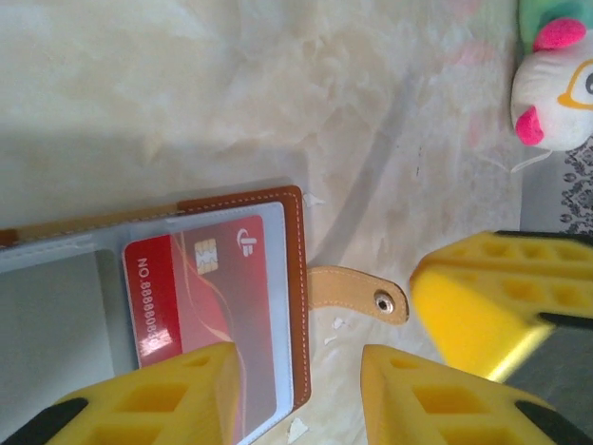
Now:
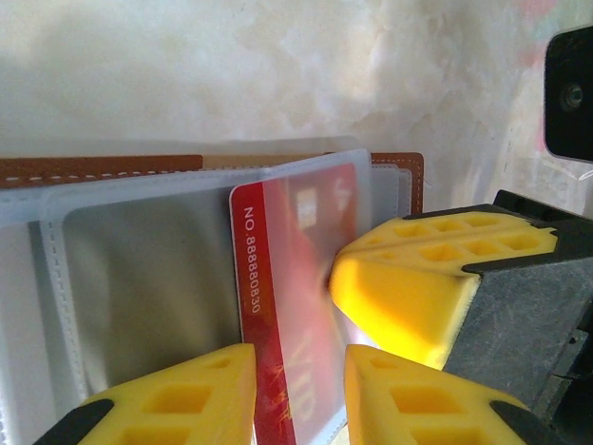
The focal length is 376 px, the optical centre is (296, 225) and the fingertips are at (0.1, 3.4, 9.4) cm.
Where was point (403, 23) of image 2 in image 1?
[271, 49]
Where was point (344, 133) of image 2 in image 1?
[207, 165]
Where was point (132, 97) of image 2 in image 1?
out of view
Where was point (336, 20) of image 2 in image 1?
[186, 58]
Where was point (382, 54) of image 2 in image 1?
[247, 83]
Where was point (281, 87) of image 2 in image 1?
[120, 130]
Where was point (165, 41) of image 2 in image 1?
out of view
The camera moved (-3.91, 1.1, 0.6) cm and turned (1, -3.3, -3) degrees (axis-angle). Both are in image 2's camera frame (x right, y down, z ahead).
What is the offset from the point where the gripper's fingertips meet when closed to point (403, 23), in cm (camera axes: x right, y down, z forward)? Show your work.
Same point in image 1: (271, 49)
Lens distortion: small
Corrected for the turn = (271, 49) rotated by (-1, 3.3, 3) degrees = (302, 57)
Parallax in x = 302 − 403 = -101 px
Pixels from centre = 302 − 296 = 6 px
Depth = (focal length × move right − pixels from centre × move ahead) ÷ parallax = (376 × (-3.91) − 6 × 0.6) ÷ (-101) = (-1470.16 − 3.6) ÷ (-101) = -1473.76 ÷ (-101) = 14.6 cm
Right of the camera ≈ 4.2 cm
Down from the camera ≈ -8.0 cm
From the fingertips = (right, down, depth) − fingertips = (4.2, -8.0, 14.6) − (0.1, 3.4, 9.4) = (4.1, -11.4, 5.2) cm
Between the fingers? no
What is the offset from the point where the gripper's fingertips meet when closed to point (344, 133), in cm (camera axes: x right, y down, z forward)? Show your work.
Same point in image 1: (207, 165)
Lens distortion: small
Corrected for the turn = (207, 165) rotated by (-1, 3.3, 3) degrees = (233, 168)
Parallax in x = 233 − 344 = -111 px
Pixels from centre = 233 − 296 = -63 px
Depth = (focal length × move right − pixels from centre × move ahead) ÷ parallax = (376 × (-3.91) − (-63) × 0.6) ÷ (-111) = (-1470.16 − (-37.8)) ÷ (-111) = -1432.36 ÷ (-111) = 12.9 cm
Right of the camera = (x − centre x) × depth ÷ focal length = (344 − 296) × 12.9 ÷ 376 = 1.6 cm
Down from the camera = (y − centre y) × depth ÷ focal length = (133 − 225) × 12.9 ÷ 376 = -3.2 cm
From the fingertips = (right, down, depth) − fingertips = (1.6, -3.2, 12.9) − (0.1, 3.4, 9.4) = (1.5, -6.6, 3.5) cm
Between the fingers? no
